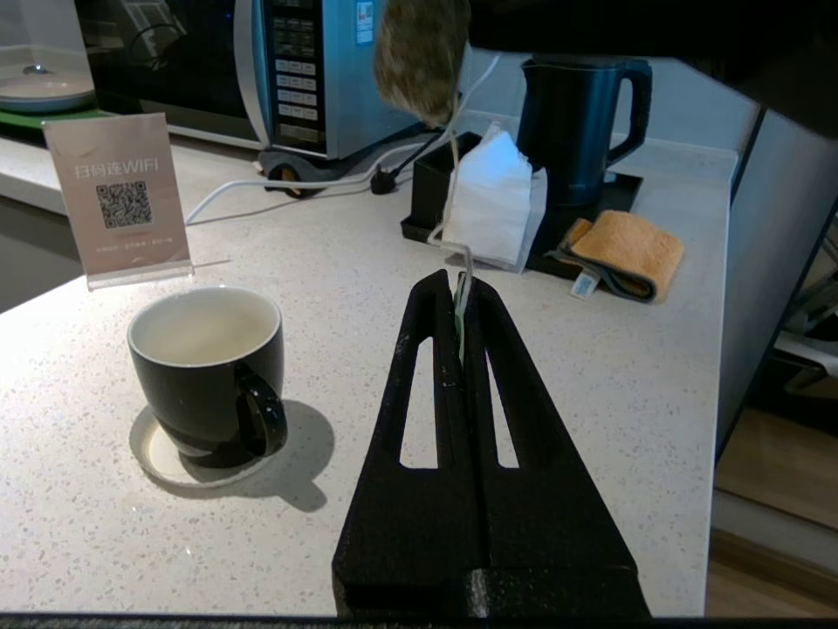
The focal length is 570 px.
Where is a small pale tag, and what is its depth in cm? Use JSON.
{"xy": [110, 151], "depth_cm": 50.9}
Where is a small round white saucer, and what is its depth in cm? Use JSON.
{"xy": [168, 468], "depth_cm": 36.9}
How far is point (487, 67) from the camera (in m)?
0.976
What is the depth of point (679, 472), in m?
0.390
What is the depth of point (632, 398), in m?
0.452
